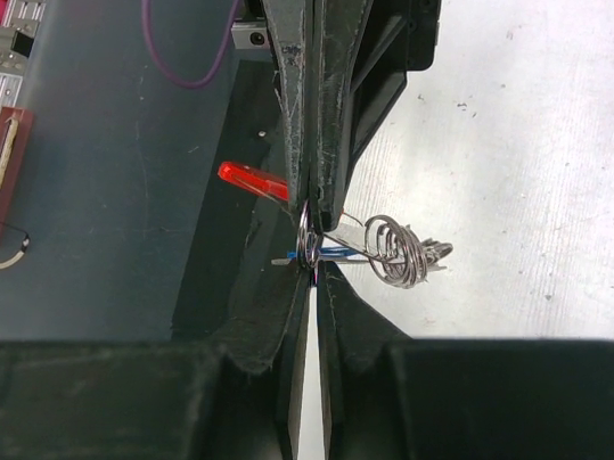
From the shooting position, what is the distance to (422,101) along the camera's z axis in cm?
45.9

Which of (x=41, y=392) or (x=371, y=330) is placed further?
(x=371, y=330)

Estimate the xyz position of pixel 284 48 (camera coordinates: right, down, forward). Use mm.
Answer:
(-6, -49, 118)

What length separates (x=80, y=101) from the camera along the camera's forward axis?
63.4 centimetres

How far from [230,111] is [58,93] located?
0.977 feet

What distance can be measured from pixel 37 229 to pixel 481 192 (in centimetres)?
58.5

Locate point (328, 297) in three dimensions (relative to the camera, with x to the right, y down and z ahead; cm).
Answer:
(0.5, 1.6, 10.9)

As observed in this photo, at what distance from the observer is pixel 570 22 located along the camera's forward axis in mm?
415

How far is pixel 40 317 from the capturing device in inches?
24.17

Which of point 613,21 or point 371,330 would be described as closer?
point 371,330

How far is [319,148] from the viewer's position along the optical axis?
121 mm

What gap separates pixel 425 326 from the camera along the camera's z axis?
43.4cm

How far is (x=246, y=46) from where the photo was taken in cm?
18.3

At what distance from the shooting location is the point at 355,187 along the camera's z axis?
475 mm

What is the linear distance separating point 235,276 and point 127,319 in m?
0.160

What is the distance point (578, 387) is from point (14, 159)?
0.765 meters

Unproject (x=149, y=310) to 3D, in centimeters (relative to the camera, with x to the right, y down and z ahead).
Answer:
(-19.0, 9.7, 55.0)

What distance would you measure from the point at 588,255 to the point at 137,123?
541mm

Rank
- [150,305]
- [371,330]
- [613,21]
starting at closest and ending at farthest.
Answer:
[371,330] → [613,21] → [150,305]

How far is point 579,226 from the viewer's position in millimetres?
395

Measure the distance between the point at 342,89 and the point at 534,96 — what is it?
37.9 cm

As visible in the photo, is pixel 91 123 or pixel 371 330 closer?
pixel 371 330

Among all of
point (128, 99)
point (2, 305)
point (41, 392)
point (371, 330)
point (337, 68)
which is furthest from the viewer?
point (2, 305)
